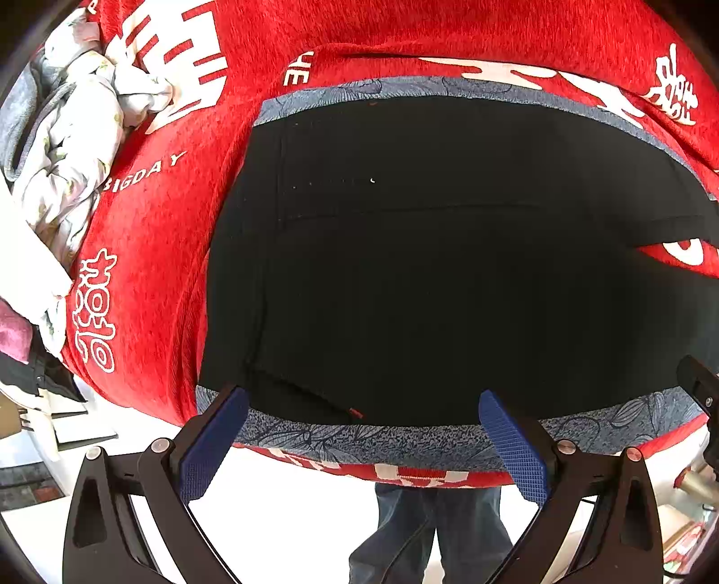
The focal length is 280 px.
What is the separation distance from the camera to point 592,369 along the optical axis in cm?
11.5

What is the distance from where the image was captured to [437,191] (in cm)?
14.5

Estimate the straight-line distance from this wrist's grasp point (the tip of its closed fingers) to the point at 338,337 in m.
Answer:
0.03

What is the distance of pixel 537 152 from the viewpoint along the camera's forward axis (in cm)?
13.9

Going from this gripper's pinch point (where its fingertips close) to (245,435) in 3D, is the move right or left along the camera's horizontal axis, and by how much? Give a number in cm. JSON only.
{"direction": "left", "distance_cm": 6.9}

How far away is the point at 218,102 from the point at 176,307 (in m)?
0.26

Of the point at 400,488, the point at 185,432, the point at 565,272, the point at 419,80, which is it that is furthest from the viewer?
the point at 400,488

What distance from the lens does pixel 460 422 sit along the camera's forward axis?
126 millimetres

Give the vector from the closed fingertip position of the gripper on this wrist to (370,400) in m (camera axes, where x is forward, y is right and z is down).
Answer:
(0.006, 0.005, 0.013)

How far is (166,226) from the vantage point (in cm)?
21.2

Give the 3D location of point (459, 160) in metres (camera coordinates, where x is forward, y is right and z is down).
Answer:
(0.146, 0.060, -0.089)

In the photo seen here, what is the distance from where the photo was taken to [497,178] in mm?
140

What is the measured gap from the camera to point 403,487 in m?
0.38

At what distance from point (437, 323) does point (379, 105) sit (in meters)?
0.17

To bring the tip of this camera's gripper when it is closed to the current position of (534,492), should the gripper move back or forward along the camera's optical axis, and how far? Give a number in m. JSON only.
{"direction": "back", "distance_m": 0.074}

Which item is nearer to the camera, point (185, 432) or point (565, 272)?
point (185, 432)

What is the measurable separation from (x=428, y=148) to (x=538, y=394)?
6.24 inches

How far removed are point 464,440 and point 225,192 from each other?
262mm

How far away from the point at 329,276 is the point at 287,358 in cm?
5.1

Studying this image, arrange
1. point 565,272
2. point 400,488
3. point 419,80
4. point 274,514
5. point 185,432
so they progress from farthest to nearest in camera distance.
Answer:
point 274,514 → point 400,488 → point 419,80 → point 565,272 → point 185,432

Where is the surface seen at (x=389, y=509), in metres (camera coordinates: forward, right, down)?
(0.383, 0.050, 0.348)

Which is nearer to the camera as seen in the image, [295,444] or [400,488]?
[295,444]

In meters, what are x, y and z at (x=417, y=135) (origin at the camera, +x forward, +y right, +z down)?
(0.156, 0.038, -0.112)

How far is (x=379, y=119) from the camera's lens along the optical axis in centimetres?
16.6

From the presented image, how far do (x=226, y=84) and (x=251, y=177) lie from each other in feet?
0.73

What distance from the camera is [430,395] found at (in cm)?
13.1

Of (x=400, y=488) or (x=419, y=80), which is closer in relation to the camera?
(x=419, y=80)
